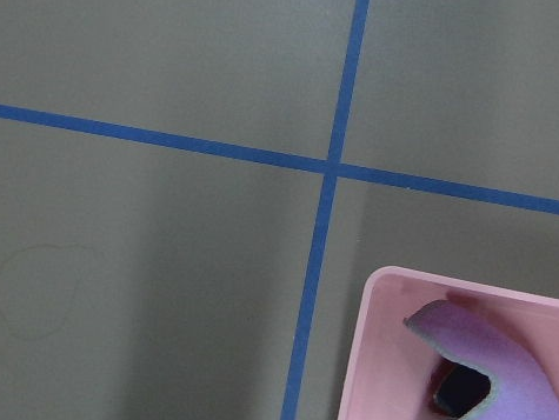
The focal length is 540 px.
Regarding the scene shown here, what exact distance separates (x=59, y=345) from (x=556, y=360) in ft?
1.153

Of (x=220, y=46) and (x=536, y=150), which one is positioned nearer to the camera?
(x=536, y=150)

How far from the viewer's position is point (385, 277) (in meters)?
0.298

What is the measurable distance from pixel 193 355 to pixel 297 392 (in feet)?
0.256

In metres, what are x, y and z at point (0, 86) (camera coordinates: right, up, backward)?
(-0.217, 0.096, -0.425)

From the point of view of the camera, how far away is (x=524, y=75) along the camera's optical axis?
39.5 cm

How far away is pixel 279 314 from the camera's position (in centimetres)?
39.2

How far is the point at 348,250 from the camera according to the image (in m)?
0.393

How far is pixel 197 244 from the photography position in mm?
401

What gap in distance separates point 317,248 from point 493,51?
0.197 m

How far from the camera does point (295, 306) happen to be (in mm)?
392

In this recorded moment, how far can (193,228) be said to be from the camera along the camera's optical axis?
1.321ft

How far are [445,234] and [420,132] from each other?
7.7 centimetres

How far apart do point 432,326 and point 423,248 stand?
2.71 inches

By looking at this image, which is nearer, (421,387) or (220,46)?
(421,387)

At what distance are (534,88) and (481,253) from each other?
128mm

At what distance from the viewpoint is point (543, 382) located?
1.082ft

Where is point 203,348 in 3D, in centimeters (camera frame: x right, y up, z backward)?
(-5.5, -9.9, -39.4)

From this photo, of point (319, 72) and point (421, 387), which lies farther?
point (319, 72)

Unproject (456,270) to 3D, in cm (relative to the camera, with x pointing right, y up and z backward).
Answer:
(12.5, -4.3, -38.5)

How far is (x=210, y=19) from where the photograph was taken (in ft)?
1.368
